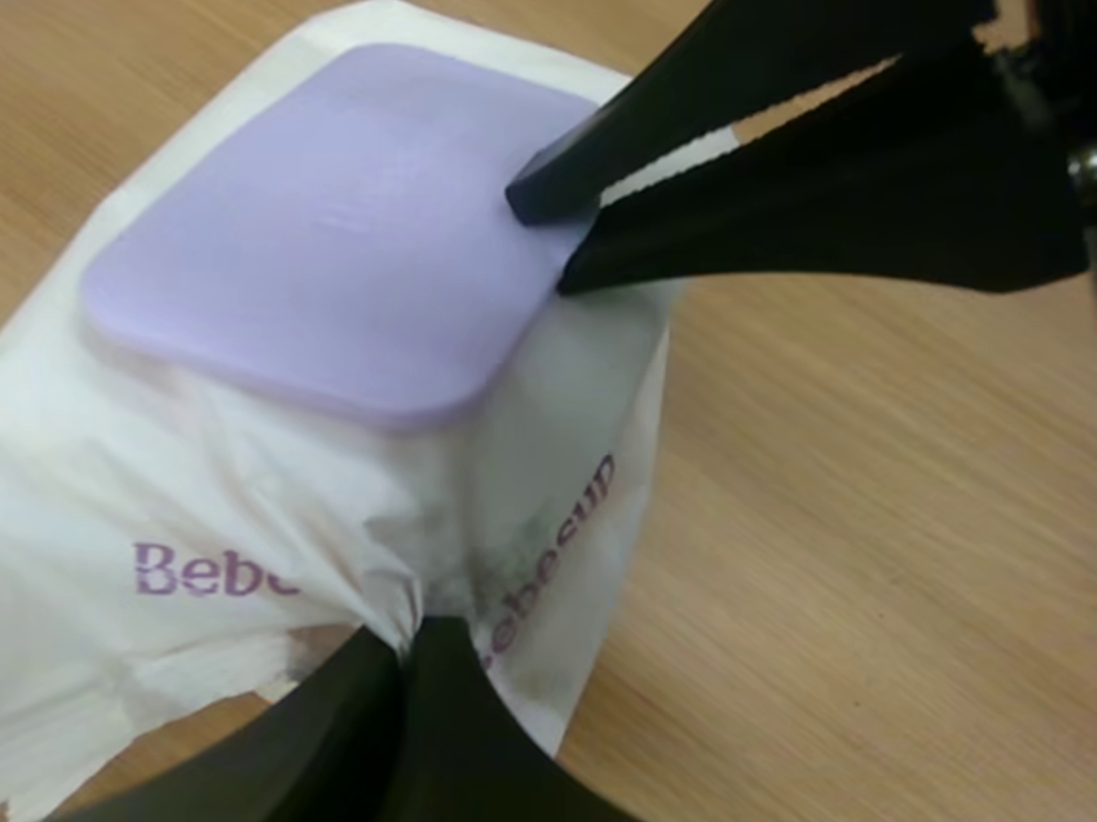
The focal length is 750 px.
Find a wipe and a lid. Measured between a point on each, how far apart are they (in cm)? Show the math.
Wipe: at (155, 536), depth ~ 11.0 cm
Lid: at (343, 264), depth ~ 12.0 cm
Gap across the image ~ 5.0 cm
Depth gap = 12.0 - 11.0 = 1.0 cm
Straight-line distance = sqrt(gap across the image**2 + depth gap**2) = sqrt(5.0**2 + 1.0**2) = 5.1 cm
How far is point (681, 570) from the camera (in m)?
0.203
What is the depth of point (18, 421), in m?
0.112
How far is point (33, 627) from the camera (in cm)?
11.5
